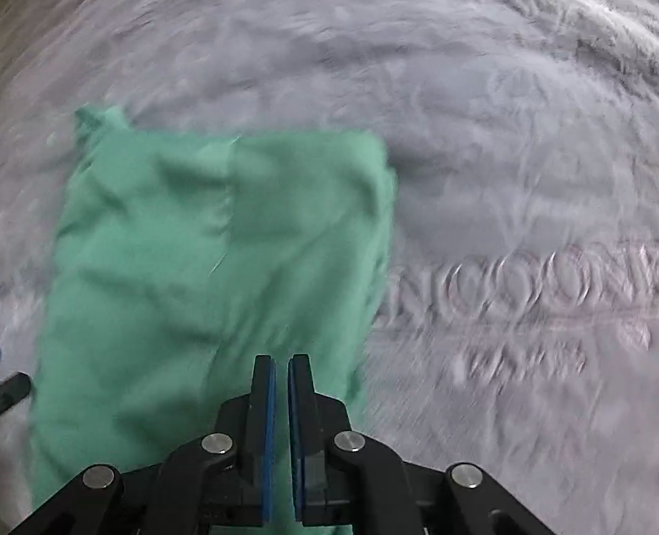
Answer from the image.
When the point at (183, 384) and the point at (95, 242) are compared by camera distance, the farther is the point at (95, 242).
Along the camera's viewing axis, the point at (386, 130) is 0.216 meters out.
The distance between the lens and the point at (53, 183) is 0.337 meters.
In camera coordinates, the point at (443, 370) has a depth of 0.175 meters.
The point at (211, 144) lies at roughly 0.225 meters from the camera.
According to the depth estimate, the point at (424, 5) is 0.215 meters from the camera.
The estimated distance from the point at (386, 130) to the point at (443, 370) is 0.137 meters.
